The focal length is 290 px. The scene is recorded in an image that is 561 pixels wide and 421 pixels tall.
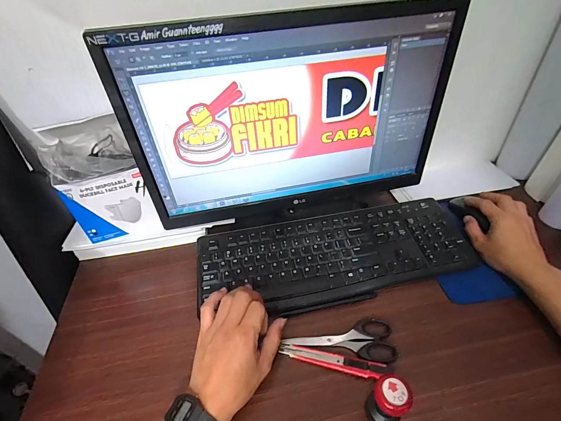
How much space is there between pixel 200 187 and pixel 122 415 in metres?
0.298

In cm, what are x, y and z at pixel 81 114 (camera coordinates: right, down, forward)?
(-29.6, -14.2, 43.6)

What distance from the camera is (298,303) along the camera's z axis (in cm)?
43.3

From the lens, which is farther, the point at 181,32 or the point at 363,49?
the point at 363,49

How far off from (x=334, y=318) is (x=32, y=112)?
530mm

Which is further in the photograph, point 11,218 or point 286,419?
point 11,218

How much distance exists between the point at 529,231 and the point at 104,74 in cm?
61.3

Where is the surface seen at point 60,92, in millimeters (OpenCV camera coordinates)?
(-312, -168, 415)

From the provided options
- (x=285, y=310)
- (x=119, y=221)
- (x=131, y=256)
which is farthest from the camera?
(x=131, y=256)

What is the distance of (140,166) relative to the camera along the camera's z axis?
0.392 m

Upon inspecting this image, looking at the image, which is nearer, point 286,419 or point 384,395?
point 384,395

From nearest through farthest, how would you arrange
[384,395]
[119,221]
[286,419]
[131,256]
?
[384,395] → [286,419] → [119,221] → [131,256]

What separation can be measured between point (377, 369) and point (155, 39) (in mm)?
454

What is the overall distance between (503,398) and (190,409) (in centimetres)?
35.8

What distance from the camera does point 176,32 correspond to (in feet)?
1.008

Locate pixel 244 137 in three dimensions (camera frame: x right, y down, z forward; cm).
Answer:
(-4.9, -9.9, 39.9)

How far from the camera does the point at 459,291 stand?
0.443 meters

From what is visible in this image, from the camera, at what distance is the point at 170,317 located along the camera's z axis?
444 mm

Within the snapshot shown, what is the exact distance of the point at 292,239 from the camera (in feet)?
1.625

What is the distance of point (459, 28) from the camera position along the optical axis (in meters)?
0.363

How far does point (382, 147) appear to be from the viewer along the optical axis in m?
0.455

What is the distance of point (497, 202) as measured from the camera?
0.499m

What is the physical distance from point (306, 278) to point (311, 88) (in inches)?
10.69
